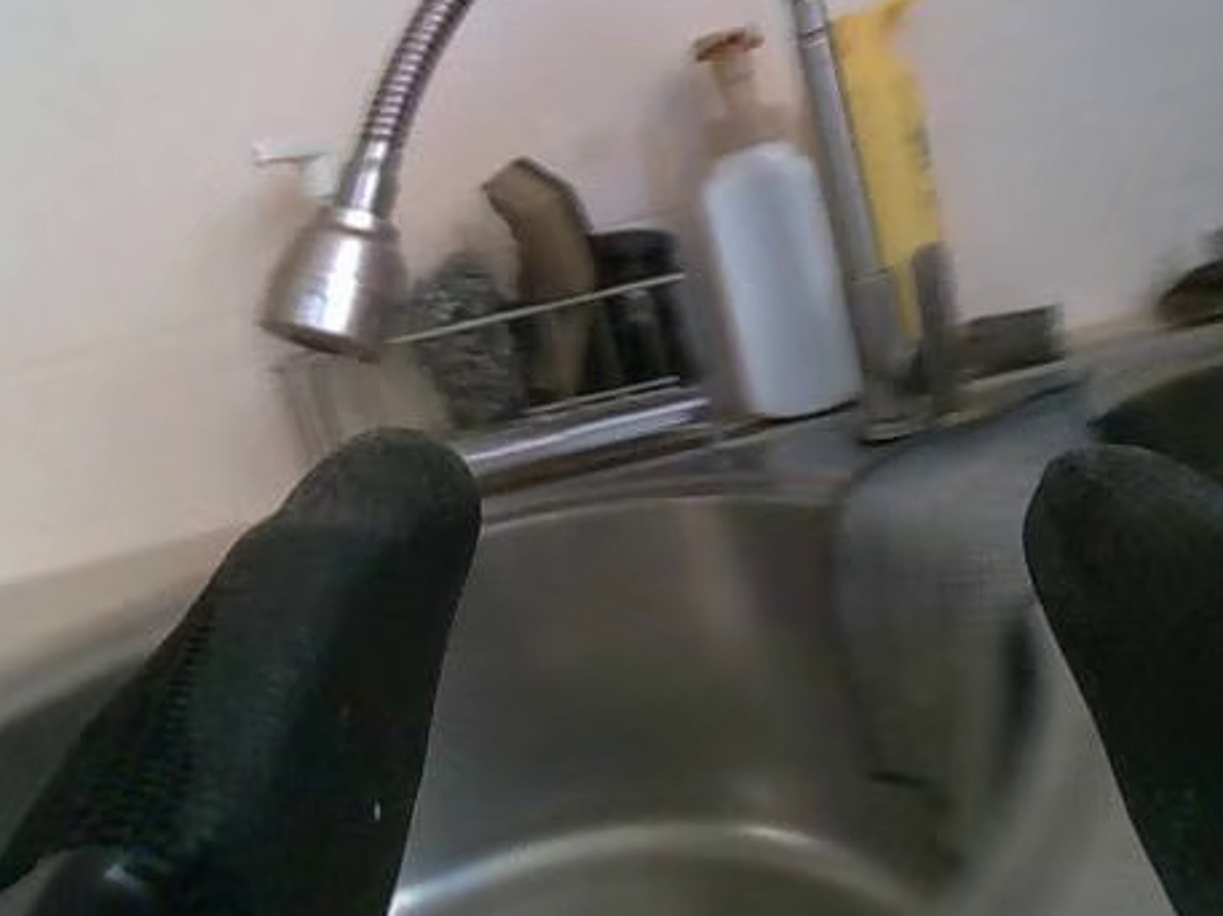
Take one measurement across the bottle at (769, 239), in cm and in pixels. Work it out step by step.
Real size ≈ 19.1 cm
Edge pixels: (727, 33), (805, 414)
Size in pixels = sqrt((805 - 727)^2 + (414 - 33)^2) = 389 px
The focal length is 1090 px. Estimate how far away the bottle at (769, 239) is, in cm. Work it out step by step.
Distance = focal length * real size / size in pixels = 1090 * 19.1 / 389 = 53.5 cm
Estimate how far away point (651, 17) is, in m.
0.575
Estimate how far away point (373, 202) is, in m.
0.348
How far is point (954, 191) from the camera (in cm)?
58.8
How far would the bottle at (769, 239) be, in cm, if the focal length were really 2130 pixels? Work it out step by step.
Distance = focal length * real size / size in pixels = 2130 * 19.1 / 389 = 104.6 cm
